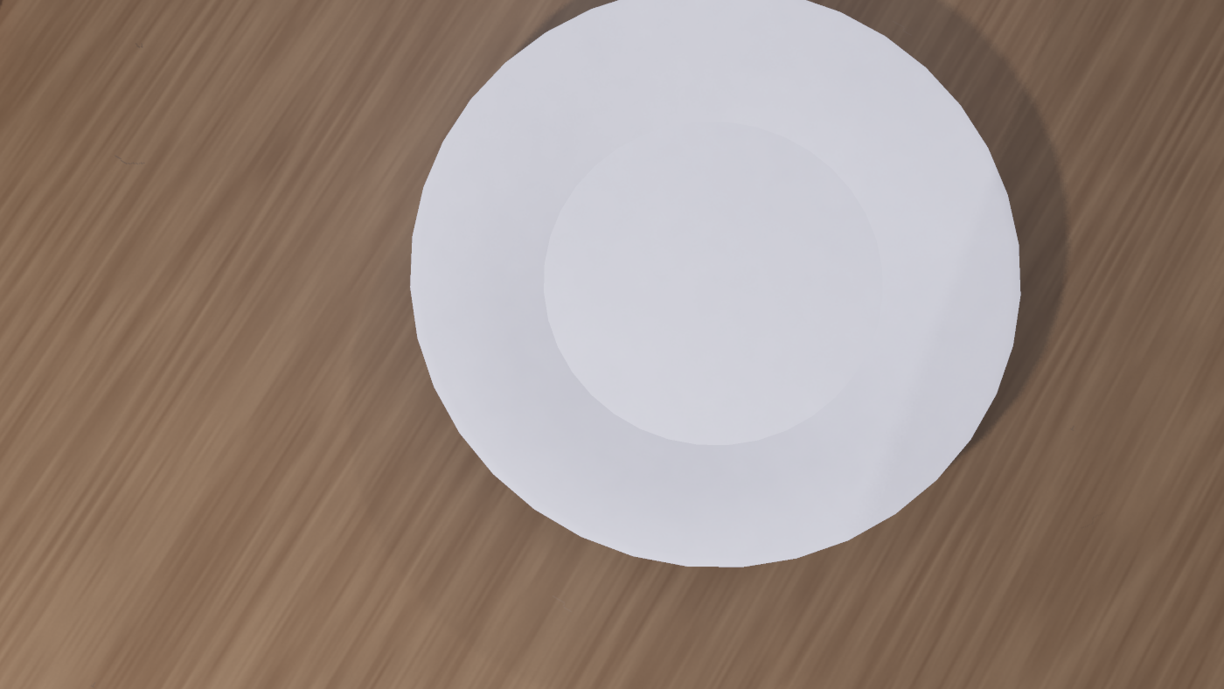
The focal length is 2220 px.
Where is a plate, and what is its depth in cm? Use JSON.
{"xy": [715, 278], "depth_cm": 68.8}
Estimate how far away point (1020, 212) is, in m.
0.70
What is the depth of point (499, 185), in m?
0.69
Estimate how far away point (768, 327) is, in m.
0.68
